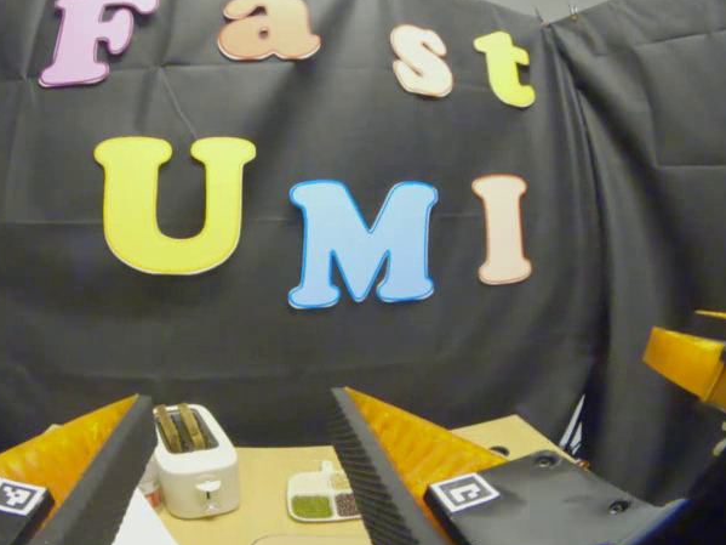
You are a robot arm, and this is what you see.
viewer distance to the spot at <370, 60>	0.858 m
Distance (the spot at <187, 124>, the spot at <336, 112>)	0.353 m
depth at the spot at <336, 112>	0.843 m
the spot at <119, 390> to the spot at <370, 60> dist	1.125 m
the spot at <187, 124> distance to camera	0.736 m
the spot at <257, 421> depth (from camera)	0.897 m
